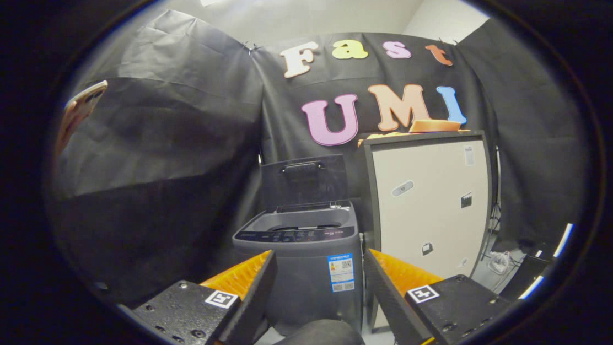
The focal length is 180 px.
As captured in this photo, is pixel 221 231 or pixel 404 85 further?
pixel 404 85

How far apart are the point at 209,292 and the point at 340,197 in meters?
0.65

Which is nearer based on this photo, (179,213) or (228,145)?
(179,213)

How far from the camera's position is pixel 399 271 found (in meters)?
0.09

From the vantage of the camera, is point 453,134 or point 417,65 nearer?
point 453,134

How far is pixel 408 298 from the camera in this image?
0.06m

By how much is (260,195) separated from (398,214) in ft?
2.18

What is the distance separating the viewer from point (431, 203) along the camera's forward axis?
34.8cm

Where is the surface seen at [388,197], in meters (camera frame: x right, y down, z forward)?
(0.183, 0.062, 0.370)

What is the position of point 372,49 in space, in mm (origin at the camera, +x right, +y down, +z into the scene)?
(395, -912, 829)

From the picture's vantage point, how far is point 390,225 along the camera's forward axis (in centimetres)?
37.0

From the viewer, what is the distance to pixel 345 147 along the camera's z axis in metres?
0.91

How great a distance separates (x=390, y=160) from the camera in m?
0.36

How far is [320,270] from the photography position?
1.254ft

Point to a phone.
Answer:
(79, 110)

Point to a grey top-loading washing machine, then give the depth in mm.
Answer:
[301,262], 389 mm

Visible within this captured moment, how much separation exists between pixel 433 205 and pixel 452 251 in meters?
0.19

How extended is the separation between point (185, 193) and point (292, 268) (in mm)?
425

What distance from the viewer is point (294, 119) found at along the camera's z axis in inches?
37.84

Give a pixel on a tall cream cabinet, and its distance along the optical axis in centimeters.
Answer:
[433, 206], 34.8 centimeters
